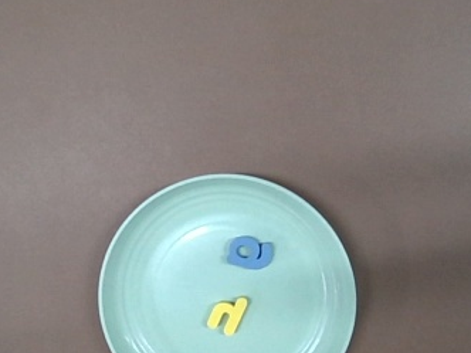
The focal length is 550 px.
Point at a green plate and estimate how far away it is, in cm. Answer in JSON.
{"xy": [169, 274], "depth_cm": 44.8}
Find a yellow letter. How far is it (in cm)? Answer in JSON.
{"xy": [222, 309], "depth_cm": 44.4}
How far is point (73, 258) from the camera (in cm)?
46.0
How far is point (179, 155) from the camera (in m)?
0.44
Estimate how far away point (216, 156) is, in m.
0.43
